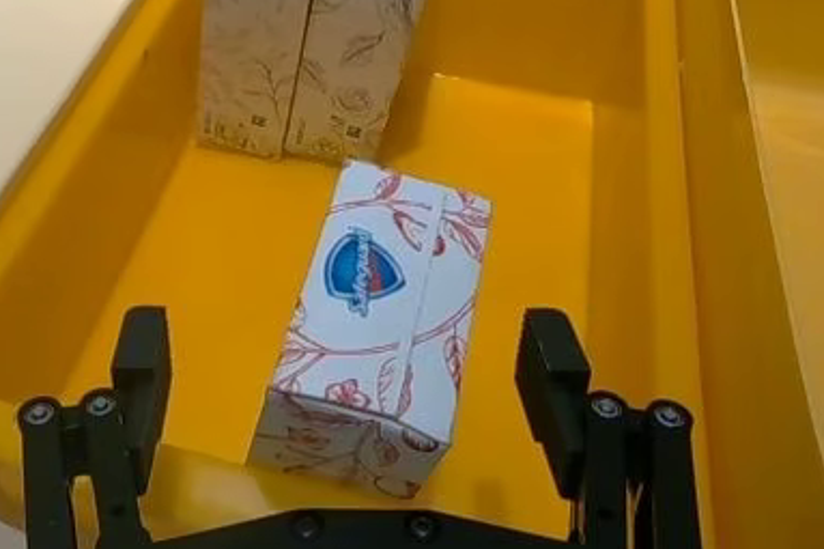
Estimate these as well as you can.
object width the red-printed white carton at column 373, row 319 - 3 cm.
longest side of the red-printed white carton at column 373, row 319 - 6 cm.
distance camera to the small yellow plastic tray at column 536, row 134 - 35 cm.
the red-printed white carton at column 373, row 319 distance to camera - 16 cm.
